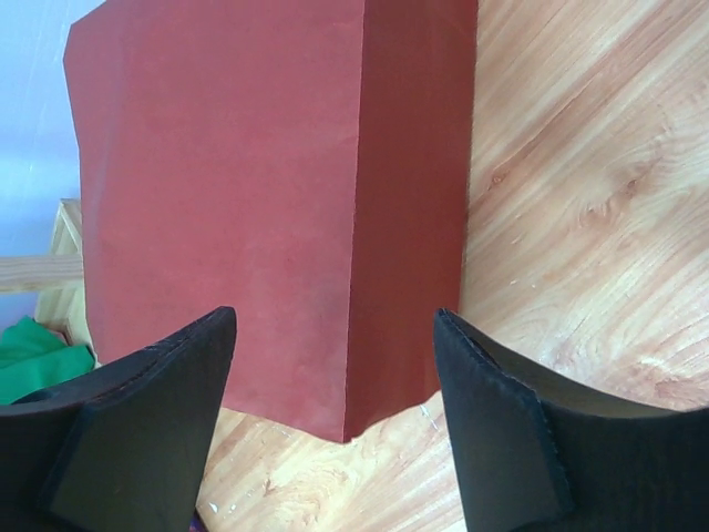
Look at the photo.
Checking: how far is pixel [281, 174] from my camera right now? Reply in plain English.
Pixel [281, 174] appears at a camera distance of 20.6 cm.
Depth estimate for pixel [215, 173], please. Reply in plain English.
The distance between the camera and pixel [215, 173] comes out to 23.3 cm.
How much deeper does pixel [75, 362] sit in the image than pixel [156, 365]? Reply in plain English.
Along the viewing axis, pixel [75, 362] lies beyond pixel [156, 365] by 57.1 cm.
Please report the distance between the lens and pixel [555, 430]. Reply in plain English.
By my estimate, pixel [555, 430] is 6.2 cm from the camera.
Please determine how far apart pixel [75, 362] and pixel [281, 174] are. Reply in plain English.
The actual distance between pixel [75, 362] and pixel [281, 174] is close to 63.6 cm.
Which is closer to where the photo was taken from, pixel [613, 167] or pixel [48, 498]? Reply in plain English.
Looking at pixel [613, 167] and pixel [48, 498], what sits nearer the lens is pixel [48, 498].
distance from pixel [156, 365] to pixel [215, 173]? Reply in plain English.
The distance of pixel [156, 365] from pixel [215, 173] is about 16.1 cm.
